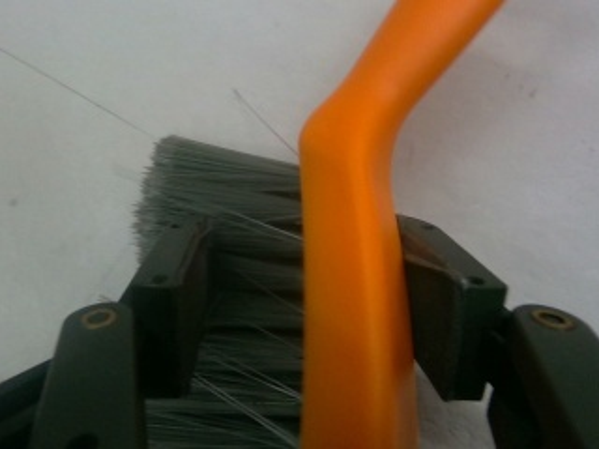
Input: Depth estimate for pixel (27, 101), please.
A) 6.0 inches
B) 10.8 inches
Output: A
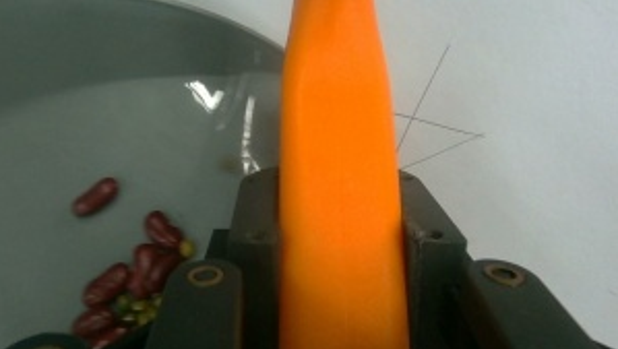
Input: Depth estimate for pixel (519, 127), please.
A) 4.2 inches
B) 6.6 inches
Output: B
